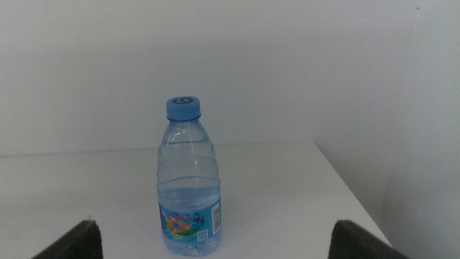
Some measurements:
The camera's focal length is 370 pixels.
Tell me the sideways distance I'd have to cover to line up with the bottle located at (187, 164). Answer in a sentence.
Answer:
Measured sideways from the fingers, the position of the bottle located at (187, 164) is 1.5 cm left.
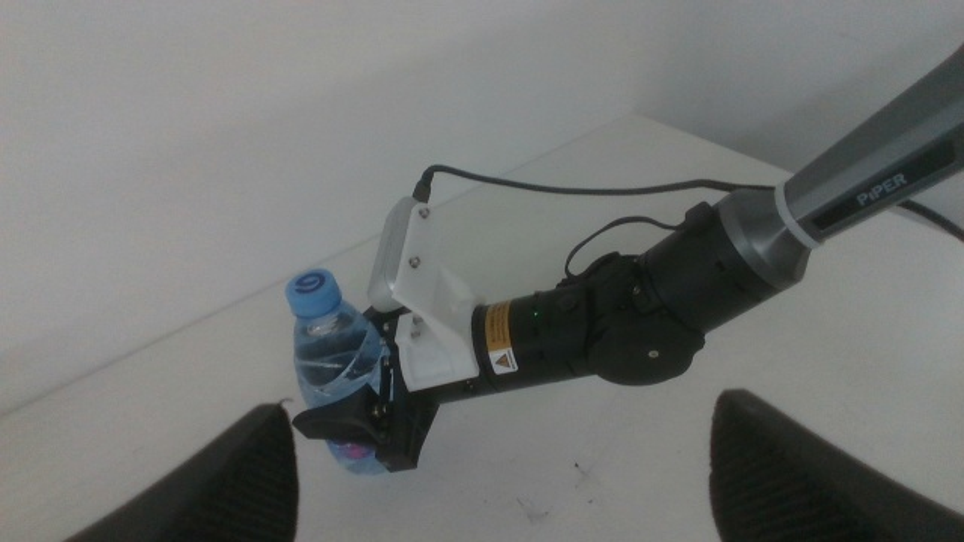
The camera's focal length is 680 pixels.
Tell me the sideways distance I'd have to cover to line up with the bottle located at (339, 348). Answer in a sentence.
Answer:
Measured sideways from the fingers, the position of the bottle located at (339, 348) is 9.1 cm left.
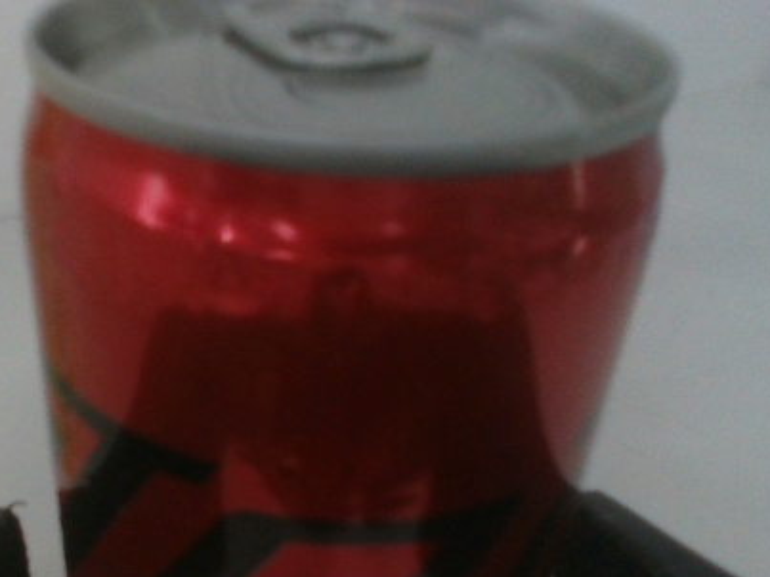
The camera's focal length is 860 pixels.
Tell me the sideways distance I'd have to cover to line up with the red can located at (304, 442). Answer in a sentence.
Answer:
Measured sideways from the fingers, the position of the red can located at (304, 442) is 0.9 cm right.
